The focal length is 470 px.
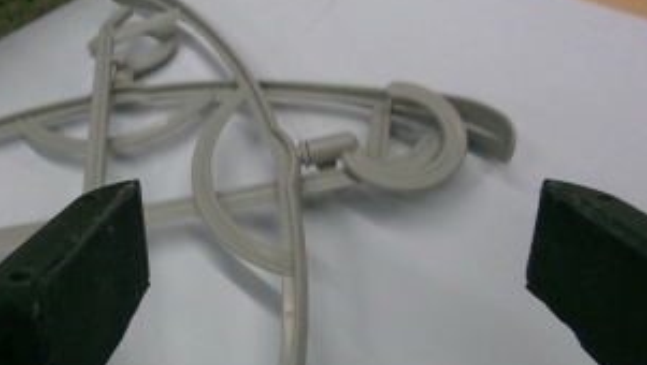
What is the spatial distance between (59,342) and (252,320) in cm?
14.2

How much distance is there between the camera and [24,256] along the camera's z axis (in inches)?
2.65

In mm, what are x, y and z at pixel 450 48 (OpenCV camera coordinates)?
(82, -87, 306)

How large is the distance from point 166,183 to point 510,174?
18.0cm

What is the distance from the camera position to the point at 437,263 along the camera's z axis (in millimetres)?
216

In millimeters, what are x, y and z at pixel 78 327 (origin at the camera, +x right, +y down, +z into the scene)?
(-38, 22, 70)

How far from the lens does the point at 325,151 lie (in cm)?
22.5

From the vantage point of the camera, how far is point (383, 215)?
0.762ft

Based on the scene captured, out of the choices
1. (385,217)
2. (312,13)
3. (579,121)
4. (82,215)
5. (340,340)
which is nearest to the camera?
(82,215)

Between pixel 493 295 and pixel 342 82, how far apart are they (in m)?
0.152

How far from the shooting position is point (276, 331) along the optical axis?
0.652ft

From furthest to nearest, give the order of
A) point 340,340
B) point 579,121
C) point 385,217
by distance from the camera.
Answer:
1. point 579,121
2. point 385,217
3. point 340,340

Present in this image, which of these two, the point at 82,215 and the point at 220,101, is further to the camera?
the point at 220,101

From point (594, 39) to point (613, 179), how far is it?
0.114 metres

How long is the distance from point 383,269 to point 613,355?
0.445 ft

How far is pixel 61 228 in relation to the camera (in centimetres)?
7.5

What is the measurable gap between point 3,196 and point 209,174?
12.3 cm

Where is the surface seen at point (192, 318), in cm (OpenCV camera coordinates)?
(-5.8, 6.0, 20.3)

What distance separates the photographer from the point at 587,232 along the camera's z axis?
86 mm

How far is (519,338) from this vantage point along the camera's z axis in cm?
19.5

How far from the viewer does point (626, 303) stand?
78 millimetres

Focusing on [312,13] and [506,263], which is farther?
[312,13]
